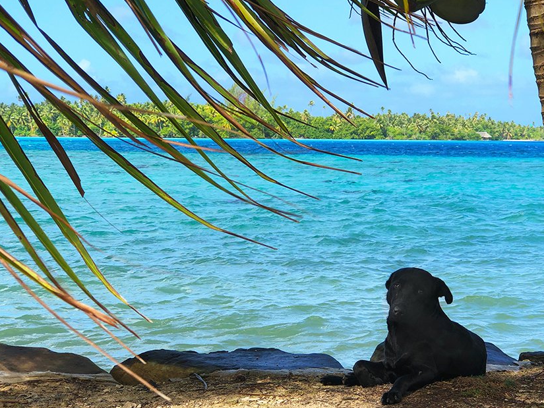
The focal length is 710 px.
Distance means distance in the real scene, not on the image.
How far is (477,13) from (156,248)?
891 centimetres

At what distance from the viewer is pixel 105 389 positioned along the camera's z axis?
3.29 meters

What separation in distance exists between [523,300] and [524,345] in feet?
4.58

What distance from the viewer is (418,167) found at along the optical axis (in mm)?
29273

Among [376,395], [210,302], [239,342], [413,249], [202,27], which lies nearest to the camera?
[202,27]

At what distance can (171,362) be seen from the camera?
3.66 m

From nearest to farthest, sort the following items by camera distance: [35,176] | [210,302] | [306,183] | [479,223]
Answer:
1. [35,176]
2. [210,302]
3. [479,223]
4. [306,183]

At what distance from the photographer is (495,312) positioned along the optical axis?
6427mm

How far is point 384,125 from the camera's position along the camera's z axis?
66.2 metres

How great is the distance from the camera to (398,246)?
1037 centimetres

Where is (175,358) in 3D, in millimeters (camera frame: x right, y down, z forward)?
(-507, 819, 3743)

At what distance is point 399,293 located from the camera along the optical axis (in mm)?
3162

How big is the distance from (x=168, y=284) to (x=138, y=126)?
658 cm

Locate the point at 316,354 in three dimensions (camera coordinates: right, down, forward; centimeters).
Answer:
(26, 90, 419)

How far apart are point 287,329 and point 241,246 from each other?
4.58 metres

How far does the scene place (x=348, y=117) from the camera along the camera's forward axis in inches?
57.6

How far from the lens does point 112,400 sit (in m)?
3.11

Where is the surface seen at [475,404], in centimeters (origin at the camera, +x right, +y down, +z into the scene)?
(81, 80, 276)

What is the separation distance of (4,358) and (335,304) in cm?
354

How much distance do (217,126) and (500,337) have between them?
5.21 m

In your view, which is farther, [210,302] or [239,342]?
[210,302]

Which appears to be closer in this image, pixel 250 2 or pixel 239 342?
pixel 250 2

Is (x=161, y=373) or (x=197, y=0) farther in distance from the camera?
(x=161, y=373)
